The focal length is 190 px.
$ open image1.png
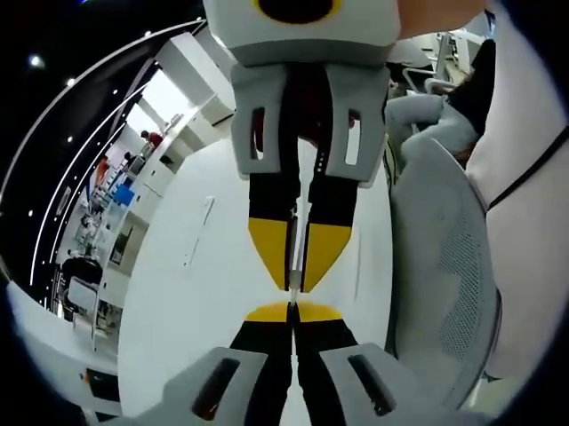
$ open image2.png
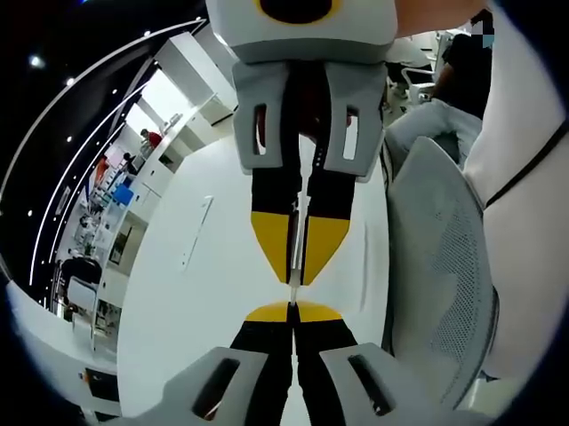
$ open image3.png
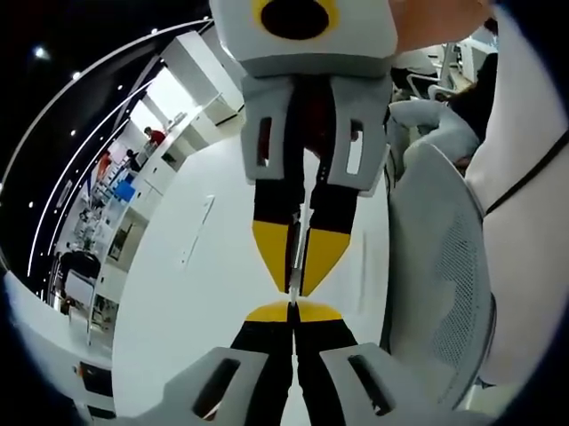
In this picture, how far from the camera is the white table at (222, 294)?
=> Roughly 41.6cm.
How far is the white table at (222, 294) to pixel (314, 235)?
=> Roughly 40.3cm.
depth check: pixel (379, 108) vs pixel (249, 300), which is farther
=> Pixel (249, 300).
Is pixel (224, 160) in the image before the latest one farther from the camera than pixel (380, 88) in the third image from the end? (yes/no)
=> Yes.
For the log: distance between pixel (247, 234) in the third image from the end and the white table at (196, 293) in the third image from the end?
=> Roughly 23.7cm.
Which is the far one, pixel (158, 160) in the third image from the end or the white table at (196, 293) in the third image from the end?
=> Pixel (158, 160) in the third image from the end.
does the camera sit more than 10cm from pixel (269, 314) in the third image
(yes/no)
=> No.
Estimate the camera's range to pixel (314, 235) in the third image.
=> Roughly 10.7cm.
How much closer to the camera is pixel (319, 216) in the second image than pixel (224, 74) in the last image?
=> 315.9cm.
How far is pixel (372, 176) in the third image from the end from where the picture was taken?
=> Roughly 8.3cm.
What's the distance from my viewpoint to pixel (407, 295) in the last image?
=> Roughly 24.6cm.
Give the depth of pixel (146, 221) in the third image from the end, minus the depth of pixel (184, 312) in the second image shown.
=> 141.4cm.
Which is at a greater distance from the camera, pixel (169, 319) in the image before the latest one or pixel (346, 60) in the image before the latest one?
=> Pixel (169, 319) in the image before the latest one.
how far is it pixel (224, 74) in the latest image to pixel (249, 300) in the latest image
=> Roughly 468.2cm.
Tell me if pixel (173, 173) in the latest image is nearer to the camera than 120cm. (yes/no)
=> No.
